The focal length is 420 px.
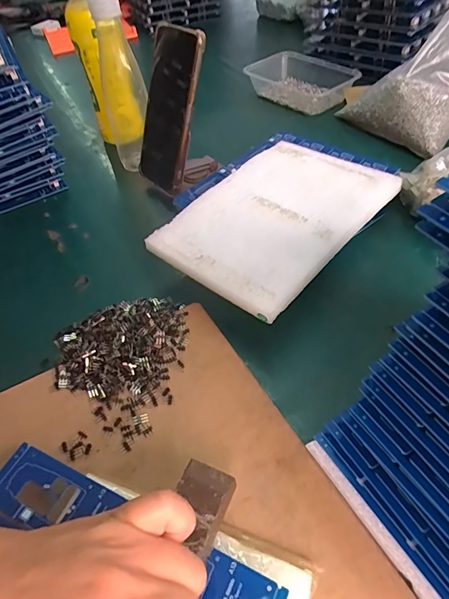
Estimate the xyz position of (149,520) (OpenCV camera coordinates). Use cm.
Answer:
(-3.5, 10.3, 19.5)

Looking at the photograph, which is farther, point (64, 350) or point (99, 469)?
point (64, 350)

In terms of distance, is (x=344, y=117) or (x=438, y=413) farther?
(x=344, y=117)

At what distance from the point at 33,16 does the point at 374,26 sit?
1.23 m

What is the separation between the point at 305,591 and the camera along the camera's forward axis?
0.755 ft

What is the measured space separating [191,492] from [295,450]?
8.5cm

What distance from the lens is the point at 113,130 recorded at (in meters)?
0.61

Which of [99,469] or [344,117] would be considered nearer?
[99,469]

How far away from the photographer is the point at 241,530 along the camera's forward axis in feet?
0.86

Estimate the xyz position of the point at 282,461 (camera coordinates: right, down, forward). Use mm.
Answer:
(40, 112, 288)

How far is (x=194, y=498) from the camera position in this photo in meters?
0.24

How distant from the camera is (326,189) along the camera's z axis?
1.340ft

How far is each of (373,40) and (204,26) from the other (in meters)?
0.52

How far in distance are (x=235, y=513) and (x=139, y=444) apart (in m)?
0.08

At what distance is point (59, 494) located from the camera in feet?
0.88

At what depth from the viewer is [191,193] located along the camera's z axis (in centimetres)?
45.4

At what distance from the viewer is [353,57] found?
0.69 m

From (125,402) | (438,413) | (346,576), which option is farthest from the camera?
(125,402)

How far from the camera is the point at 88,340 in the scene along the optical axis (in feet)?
1.21

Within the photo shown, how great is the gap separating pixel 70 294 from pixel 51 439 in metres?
0.16

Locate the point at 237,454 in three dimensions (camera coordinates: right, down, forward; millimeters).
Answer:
(9, 109, 294)

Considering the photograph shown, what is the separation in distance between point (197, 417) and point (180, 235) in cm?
16.6

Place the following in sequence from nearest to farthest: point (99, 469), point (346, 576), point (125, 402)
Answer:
point (346, 576) < point (99, 469) < point (125, 402)
